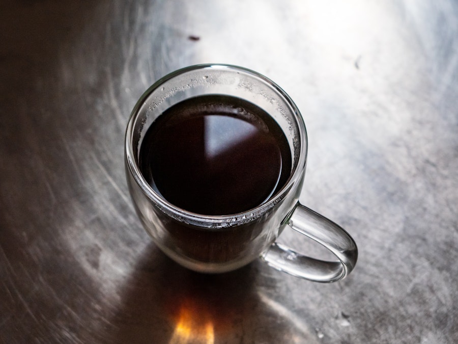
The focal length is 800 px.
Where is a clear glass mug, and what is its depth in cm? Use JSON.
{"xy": [251, 223], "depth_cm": 36.2}
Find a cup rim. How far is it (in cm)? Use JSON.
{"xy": [205, 217], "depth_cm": 35.2}
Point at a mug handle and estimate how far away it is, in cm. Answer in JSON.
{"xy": [322, 237], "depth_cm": 37.8}
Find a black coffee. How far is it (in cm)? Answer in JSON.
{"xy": [216, 155], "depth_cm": 39.3}
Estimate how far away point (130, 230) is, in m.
0.439
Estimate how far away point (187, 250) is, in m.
0.380
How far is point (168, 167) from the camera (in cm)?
38.8
